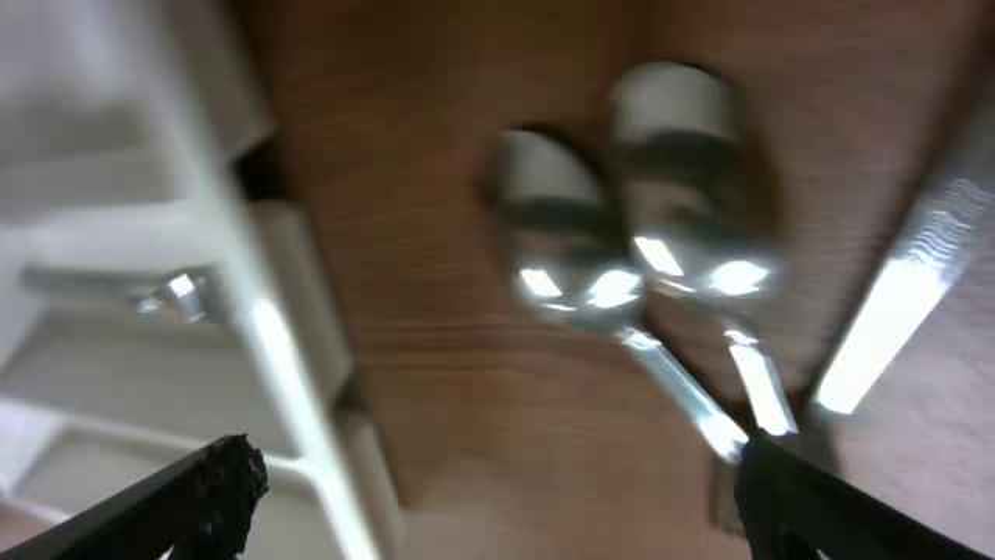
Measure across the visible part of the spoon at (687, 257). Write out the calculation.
Real span ≈ 3.2 cm
Edges: (644, 270), (762, 237)
Apparent span = √((762 - 644)² + (270 - 237)²) = 123 px
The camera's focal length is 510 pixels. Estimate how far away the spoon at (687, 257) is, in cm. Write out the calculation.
Distance = focal length × real span / apparent span = 510 × 3.2 / 123 = 13.3 cm
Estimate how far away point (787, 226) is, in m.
0.134
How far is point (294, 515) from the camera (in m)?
0.299
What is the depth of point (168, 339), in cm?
26.8
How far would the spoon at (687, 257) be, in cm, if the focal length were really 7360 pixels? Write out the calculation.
Distance = focal length × real span / apparent span = 7360 × 3.2 / 123 = 191.5 cm
